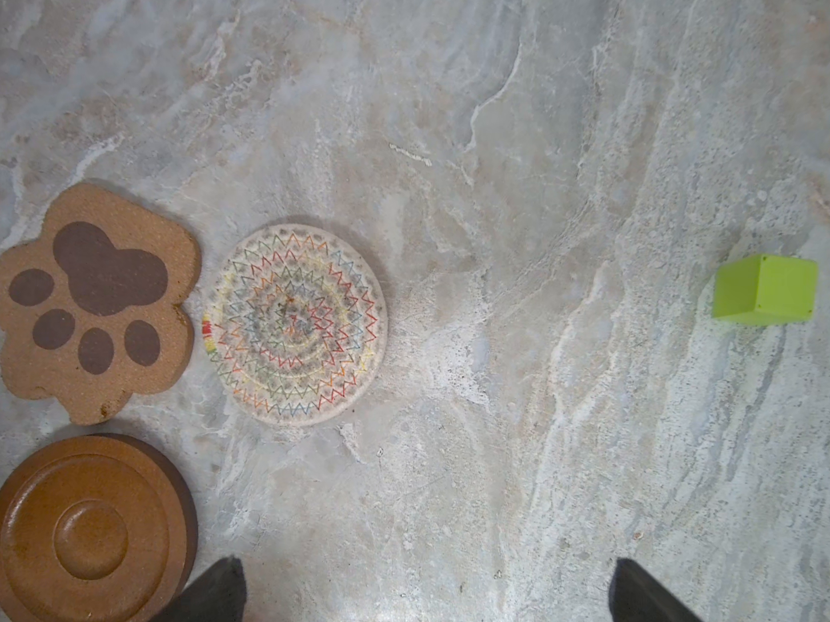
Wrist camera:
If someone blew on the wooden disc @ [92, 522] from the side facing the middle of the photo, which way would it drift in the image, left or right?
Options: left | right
left

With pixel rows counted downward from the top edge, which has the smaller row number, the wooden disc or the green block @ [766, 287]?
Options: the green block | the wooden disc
the green block

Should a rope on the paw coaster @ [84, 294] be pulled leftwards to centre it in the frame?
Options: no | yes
no

